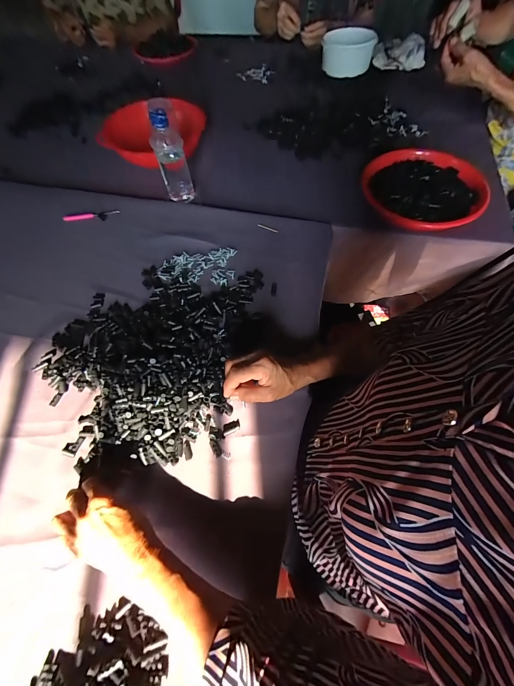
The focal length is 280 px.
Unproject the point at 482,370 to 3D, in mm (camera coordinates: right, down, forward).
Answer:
(156, 19, 193)

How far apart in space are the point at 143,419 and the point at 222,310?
8.40 inches

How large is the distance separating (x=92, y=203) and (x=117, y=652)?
29.86 inches

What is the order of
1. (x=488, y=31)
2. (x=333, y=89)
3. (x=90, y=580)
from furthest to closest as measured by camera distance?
1. (x=333, y=89)
2. (x=488, y=31)
3. (x=90, y=580)

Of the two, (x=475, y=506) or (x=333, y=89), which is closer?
(x=475, y=506)

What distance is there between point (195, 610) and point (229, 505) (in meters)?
0.109

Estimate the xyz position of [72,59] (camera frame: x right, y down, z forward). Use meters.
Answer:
(-0.691, -1.064, 1.048)

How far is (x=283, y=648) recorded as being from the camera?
25.0cm

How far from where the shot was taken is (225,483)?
0.378m

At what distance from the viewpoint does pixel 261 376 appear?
36.7 centimetres

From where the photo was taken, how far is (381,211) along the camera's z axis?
58.6cm

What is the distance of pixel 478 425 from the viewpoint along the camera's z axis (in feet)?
0.553

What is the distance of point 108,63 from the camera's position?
105.4cm

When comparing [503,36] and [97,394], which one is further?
[503,36]

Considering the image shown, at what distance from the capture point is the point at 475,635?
14.3 centimetres

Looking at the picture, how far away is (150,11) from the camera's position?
3.805 feet

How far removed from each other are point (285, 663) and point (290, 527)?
20.6cm

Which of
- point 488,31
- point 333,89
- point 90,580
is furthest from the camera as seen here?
point 333,89

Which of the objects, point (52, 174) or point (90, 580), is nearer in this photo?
point (90, 580)

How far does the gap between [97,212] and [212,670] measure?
0.754m

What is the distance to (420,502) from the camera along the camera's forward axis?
0.183 m

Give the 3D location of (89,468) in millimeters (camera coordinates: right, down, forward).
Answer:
(-226, 169, 378)

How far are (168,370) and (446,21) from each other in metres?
0.931
